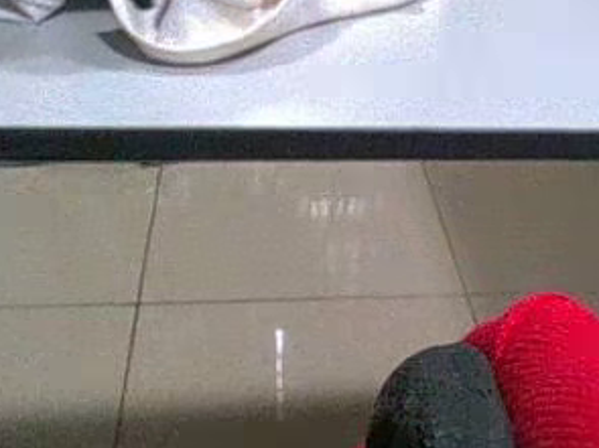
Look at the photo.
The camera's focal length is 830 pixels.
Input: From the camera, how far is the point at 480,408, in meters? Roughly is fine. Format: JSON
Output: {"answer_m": 0.07}
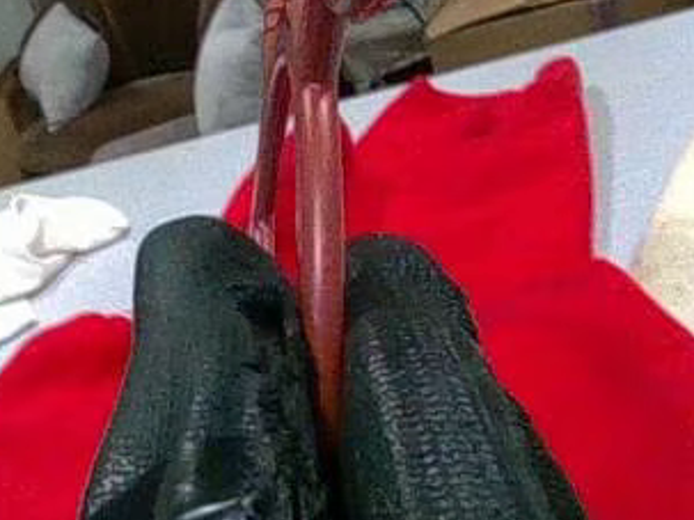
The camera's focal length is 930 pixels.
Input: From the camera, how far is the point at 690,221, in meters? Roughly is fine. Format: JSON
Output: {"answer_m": 0.41}
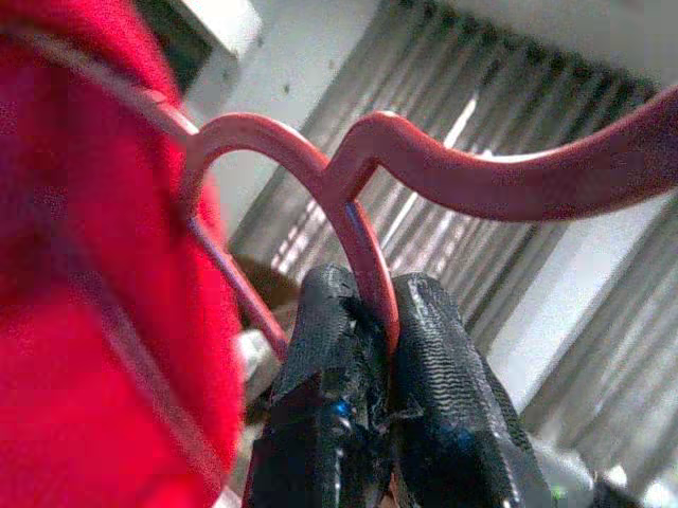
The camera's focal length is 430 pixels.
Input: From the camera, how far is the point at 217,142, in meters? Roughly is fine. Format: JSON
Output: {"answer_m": 0.10}
